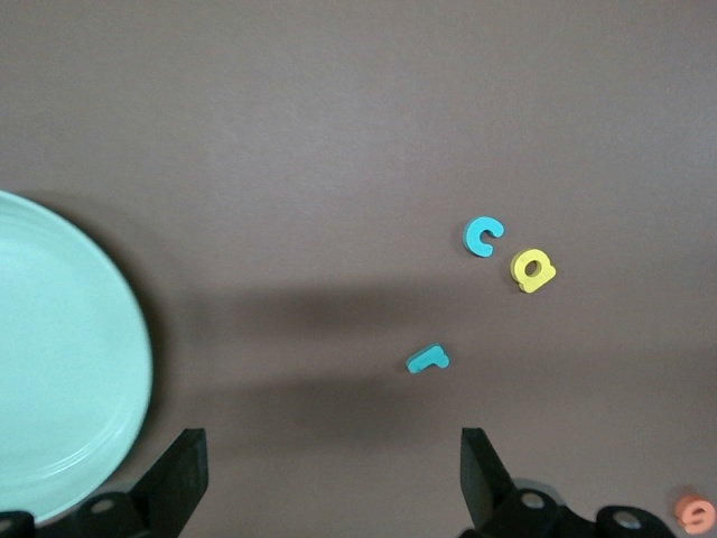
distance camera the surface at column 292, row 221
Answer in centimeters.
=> 26.9 centimeters
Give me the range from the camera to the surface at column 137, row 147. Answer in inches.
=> 10.1 inches
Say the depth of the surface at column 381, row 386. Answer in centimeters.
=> 28.7 centimeters
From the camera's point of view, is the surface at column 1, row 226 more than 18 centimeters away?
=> yes
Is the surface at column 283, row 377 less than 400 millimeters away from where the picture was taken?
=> yes
